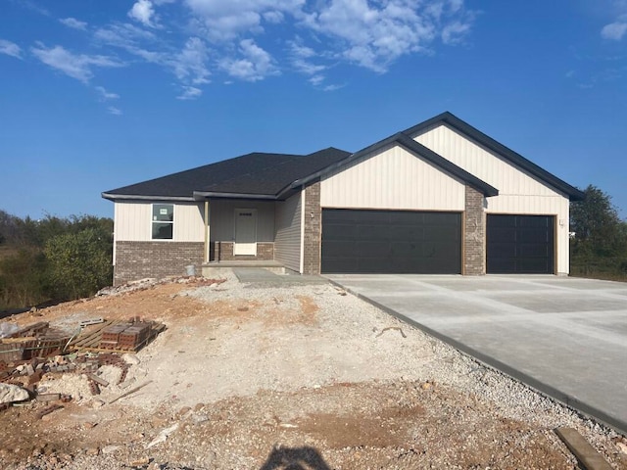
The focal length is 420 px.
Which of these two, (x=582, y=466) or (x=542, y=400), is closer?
(x=582, y=466)

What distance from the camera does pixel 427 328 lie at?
649 centimetres

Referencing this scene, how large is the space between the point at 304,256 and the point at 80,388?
9073 mm

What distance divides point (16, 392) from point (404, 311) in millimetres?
5801

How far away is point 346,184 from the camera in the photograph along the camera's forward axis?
46.0 ft

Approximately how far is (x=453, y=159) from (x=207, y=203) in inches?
378

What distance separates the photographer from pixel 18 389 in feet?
15.3

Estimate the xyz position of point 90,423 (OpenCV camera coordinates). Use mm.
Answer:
(-2212, 1871, 4176)

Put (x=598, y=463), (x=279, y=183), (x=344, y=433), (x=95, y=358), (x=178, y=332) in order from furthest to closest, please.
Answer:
1. (x=279, y=183)
2. (x=178, y=332)
3. (x=95, y=358)
4. (x=344, y=433)
5. (x=598, y=463)

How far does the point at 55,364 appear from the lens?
18.9 ft

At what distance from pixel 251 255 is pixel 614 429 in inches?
608

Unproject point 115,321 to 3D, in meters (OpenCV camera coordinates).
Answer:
(-3.64, 1.59, 7.71)

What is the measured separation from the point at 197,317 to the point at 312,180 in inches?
270

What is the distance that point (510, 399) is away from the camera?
4156 millimetres

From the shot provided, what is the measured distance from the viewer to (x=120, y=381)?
523cm

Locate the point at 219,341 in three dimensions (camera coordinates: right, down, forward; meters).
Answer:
(-1.47, 1.67, 6.60)

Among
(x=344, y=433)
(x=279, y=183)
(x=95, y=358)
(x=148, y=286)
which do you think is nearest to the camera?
(x=344, y=433)

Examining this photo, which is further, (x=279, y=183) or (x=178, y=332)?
(x=279, y=183)

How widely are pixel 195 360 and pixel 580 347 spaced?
516 cm

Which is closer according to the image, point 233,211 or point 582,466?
point 582,466

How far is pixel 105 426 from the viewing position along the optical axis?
412cm

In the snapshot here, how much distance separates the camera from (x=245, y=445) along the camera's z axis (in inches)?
141

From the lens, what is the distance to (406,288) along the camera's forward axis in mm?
10906
